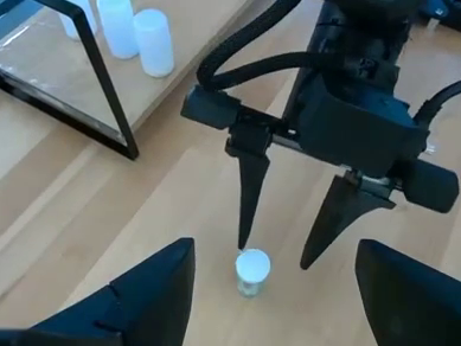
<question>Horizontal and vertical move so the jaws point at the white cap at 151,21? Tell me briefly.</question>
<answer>The offset is 9.6 centimeters to the left and 8.6 centimeters up.</answer>
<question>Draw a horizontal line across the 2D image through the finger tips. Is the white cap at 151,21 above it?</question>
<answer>Yes.</answer>
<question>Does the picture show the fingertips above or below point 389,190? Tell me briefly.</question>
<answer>In the picture, the fingertips are below point 389,190.</answer>
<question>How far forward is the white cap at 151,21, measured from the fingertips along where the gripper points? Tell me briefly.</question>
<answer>Roughly 29.7 centimeters ahead of the tips.</answer>
